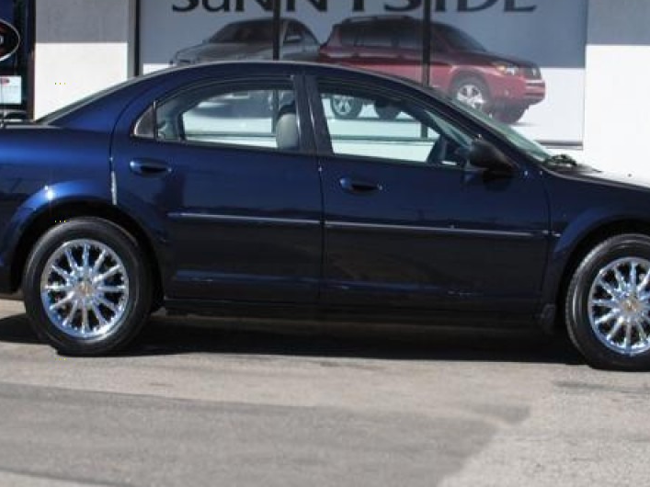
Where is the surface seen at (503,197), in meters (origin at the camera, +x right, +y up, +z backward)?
(1.05, 0.27, -6.94)

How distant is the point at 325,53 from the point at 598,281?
4842 mm

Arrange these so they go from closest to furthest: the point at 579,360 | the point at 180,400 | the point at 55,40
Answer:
the point at 180,400 < the point at 579,360 < the point at 55,40

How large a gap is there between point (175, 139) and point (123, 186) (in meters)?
0.43

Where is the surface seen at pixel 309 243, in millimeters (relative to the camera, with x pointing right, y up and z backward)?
(-92, -3, -6987)

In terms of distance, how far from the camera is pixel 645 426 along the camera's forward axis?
590 centimetres

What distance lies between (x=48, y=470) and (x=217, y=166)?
8.22 ft

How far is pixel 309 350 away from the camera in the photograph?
774cm

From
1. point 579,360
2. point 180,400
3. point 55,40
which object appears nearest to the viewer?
point 180,400

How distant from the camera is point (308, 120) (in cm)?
717

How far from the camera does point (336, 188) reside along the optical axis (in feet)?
22.9

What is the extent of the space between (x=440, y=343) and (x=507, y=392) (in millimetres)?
1515

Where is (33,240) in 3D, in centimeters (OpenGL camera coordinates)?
(-178, 2, -721)

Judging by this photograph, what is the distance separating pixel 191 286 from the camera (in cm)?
708

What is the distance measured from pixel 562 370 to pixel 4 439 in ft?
11.2

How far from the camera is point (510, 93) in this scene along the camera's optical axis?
34.7ft

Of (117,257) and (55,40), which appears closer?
(117,257)

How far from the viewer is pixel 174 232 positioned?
7050 mm

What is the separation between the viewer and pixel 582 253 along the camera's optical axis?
7.02m

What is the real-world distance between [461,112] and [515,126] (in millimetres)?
3587

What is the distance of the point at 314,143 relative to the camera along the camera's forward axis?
712 cm

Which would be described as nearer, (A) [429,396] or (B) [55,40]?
(A) [429,396]

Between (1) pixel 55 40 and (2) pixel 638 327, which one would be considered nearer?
(2) pixel 638 327
